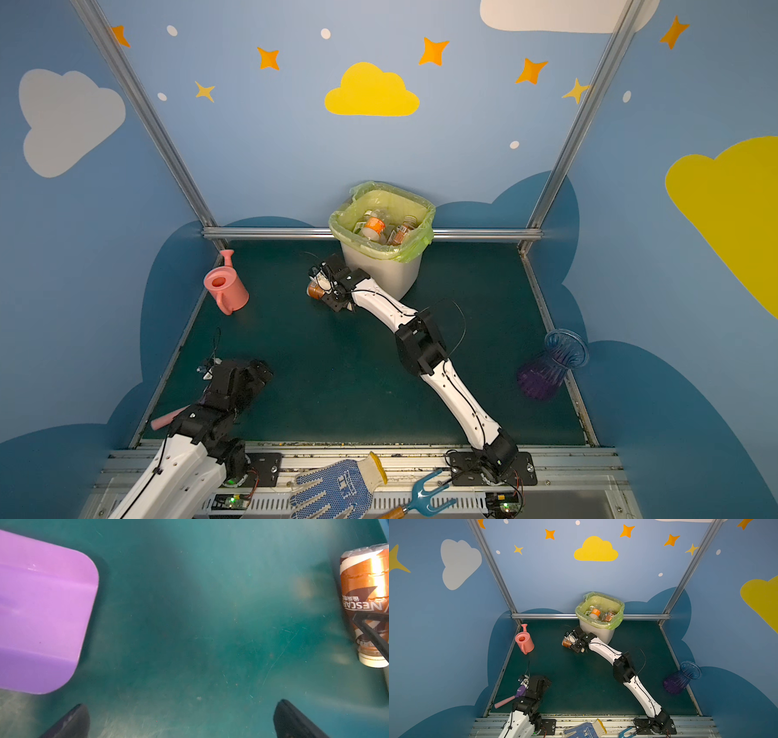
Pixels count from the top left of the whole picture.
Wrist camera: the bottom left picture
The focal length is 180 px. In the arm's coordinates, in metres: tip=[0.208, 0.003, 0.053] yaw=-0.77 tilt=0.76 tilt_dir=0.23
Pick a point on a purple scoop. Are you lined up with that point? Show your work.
Purple scoop: at (6, 606)
Going straight down, the gripper lands at: (150, 686)
Offset right in the picture ~ -0.084 m
Offset up in the picture ~ 0.049 m
Picture right, in the arm's axes = (cos(yaw), sin(yaw)) = (cos(-0.77), sin(-0.77)) = (0.718, -0.696)
Picture up, in the arm's axes = (-sin(yaw), cos(yaw)) = (0.696, 0.718)
Move = offset right * picture right + offset up * picture up = -0.084 * (0.718, -0.696) + 0.049 * (0.696, 0.718) = (-0.026, 0.094) m
New position = tip + move = (0.208, 0.003) + (-0.026, 0.094) = (0.182, 0.097) m
Length of the move = sqrt((-0.026)**2 + 0.094**2) = 0.098 m
Lined up (within 0.02 m)? 0.098 >= 0.02, so no
